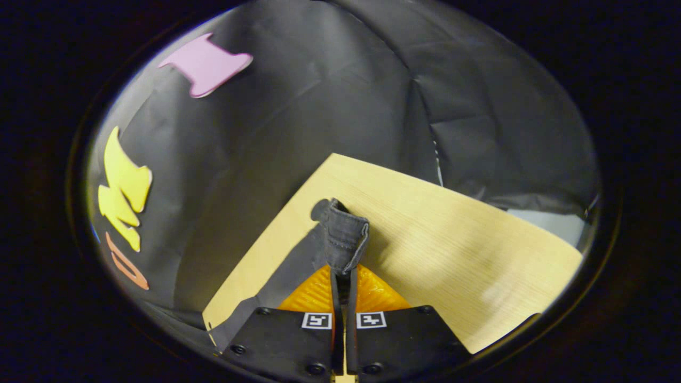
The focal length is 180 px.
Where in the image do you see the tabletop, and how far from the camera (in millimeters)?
(453, 240), 141 millimeters

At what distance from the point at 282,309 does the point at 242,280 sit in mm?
441

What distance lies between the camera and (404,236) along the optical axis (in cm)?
18.2

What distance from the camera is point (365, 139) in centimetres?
47.3

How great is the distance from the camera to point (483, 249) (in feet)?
0.369

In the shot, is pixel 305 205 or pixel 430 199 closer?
pixel 430 199

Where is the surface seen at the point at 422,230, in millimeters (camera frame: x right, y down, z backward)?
(91, 48, -172)

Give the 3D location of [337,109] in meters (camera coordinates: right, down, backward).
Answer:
(-0.008, -0.248, -0.411)

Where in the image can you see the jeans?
(343, 234)

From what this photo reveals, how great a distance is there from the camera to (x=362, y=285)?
0.102 meters

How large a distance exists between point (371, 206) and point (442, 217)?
4.21 inches

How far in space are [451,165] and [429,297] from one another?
0.749 meters

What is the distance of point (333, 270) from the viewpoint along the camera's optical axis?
4.82 inches

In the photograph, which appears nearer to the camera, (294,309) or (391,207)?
(294,309)

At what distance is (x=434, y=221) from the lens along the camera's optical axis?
0.168 meters

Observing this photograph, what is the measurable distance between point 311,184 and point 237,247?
315 millimetres

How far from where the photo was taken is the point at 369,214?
239mm

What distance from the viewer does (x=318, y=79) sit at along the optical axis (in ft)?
1.158

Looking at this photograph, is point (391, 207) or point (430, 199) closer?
point (430, 199)
